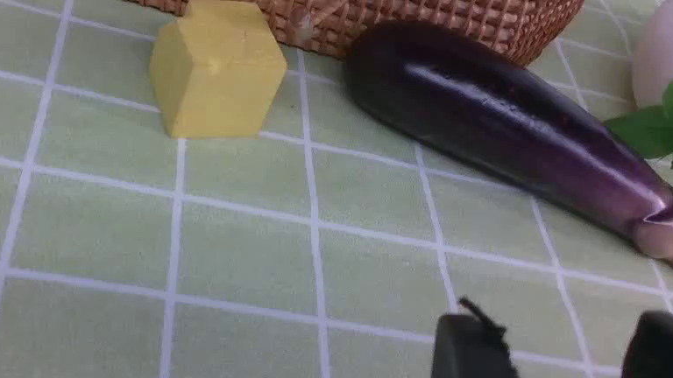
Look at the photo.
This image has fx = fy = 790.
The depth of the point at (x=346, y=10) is 31.6 centimeters.
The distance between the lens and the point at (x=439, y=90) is 29.1 centimeters.
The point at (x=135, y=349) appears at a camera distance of 20.5 centimeters.
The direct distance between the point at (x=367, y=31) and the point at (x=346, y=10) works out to 1.4 centimeters.
